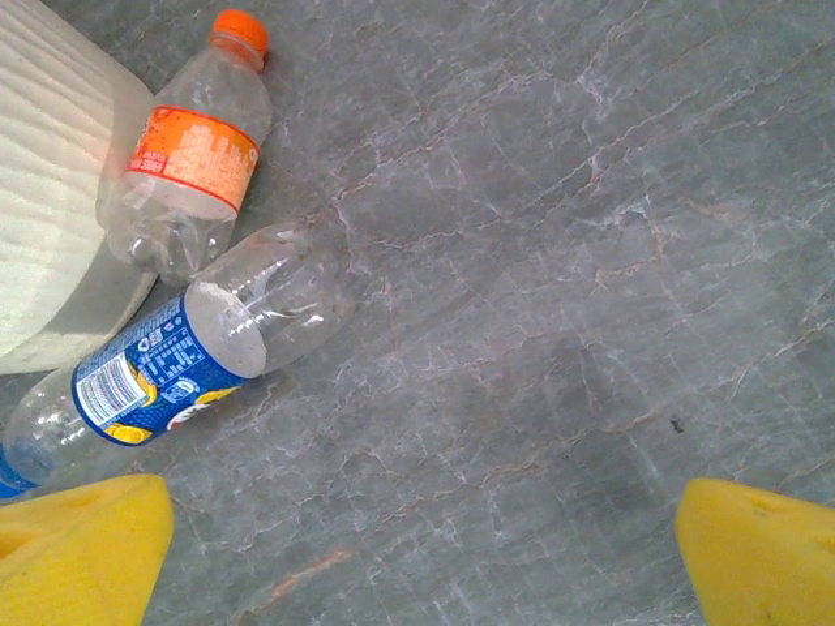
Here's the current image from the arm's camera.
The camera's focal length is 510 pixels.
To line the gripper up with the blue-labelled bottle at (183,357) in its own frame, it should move 11 cm to the left and 5 cm down.
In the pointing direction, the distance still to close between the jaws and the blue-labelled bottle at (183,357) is 14 cm.
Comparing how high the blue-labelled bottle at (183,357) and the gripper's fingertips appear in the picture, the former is higher.
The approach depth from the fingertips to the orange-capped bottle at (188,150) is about 20 cm.
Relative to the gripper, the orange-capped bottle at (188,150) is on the left.
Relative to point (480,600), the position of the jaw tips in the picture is higher.
